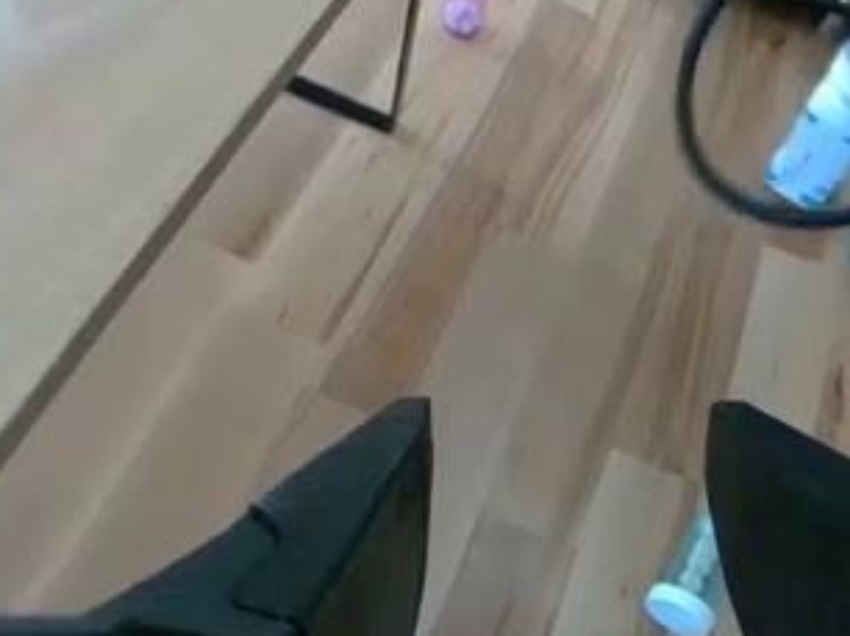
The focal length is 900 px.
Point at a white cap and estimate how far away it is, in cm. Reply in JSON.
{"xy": [679, 609], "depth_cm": 34.5}
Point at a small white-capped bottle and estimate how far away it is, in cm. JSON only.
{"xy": [834, 129], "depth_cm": 43.0}
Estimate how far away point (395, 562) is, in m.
0.083
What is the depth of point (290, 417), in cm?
37.3
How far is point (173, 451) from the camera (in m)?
0.357
